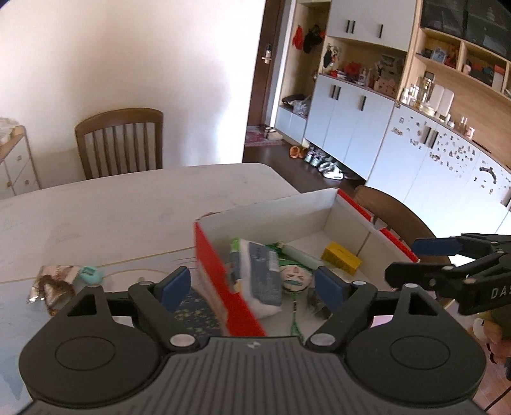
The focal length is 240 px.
I'm about to grab the small yellow box at <341, 255>. How wide is it? Answer in metres. Number only.
Answer: 0.039
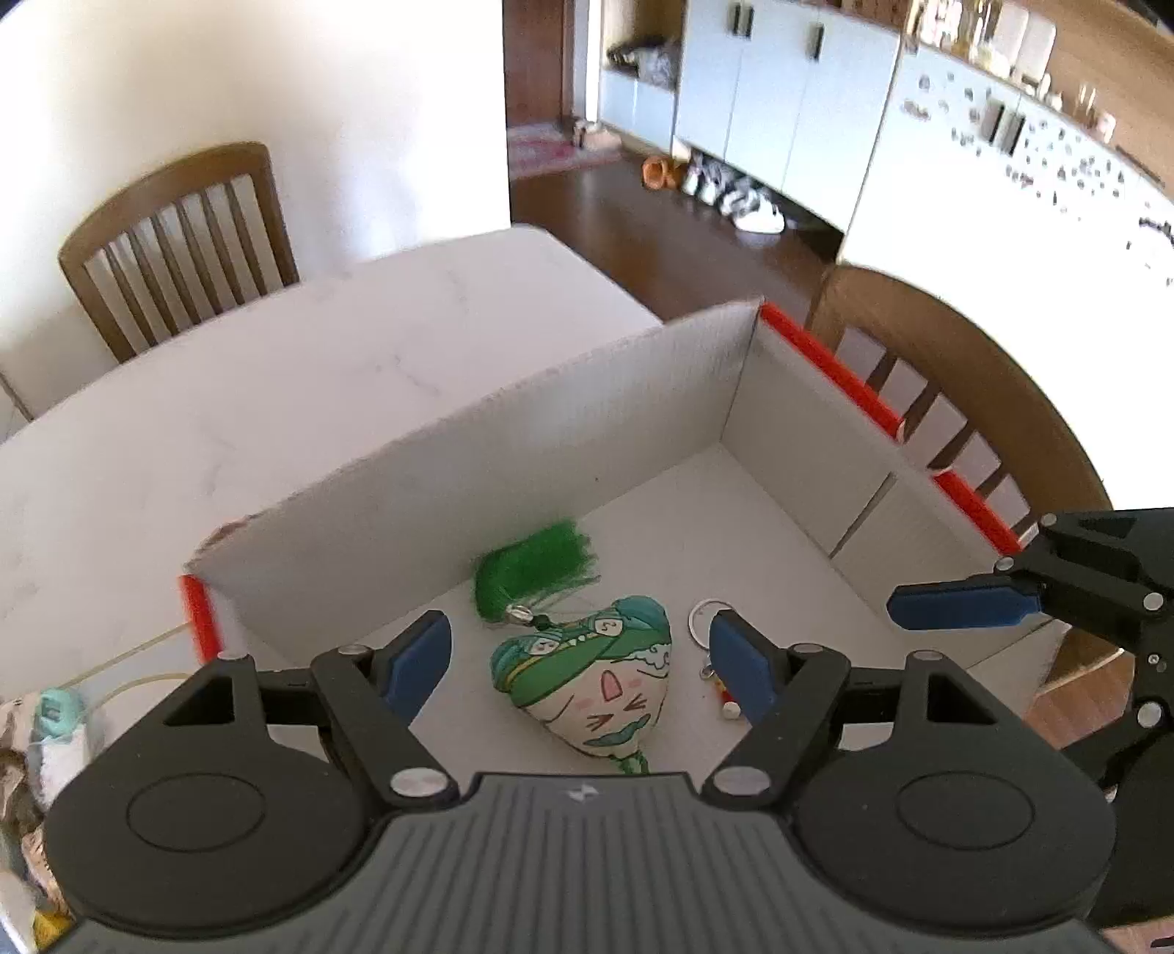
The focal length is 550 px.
I'm about to grab the green tassel. How wide is it? Answer in metres. Number only.
Answer: 0.036
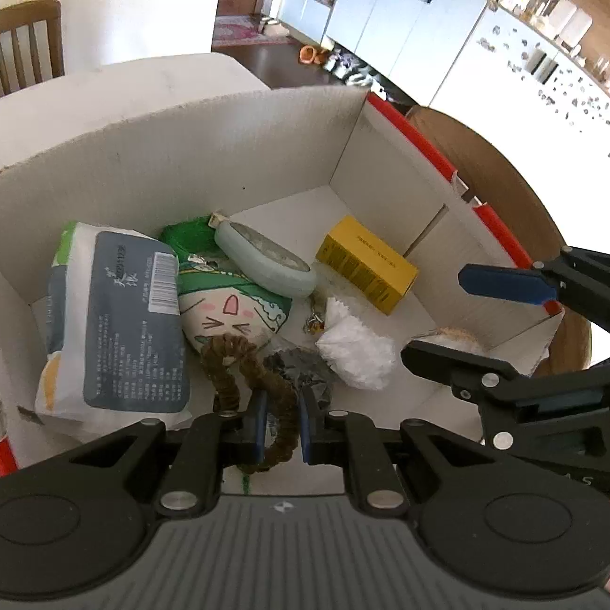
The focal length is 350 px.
I'm about to grab the yellow carton. How wide is it? Answer in metres. Number only.
Answer: 0.039
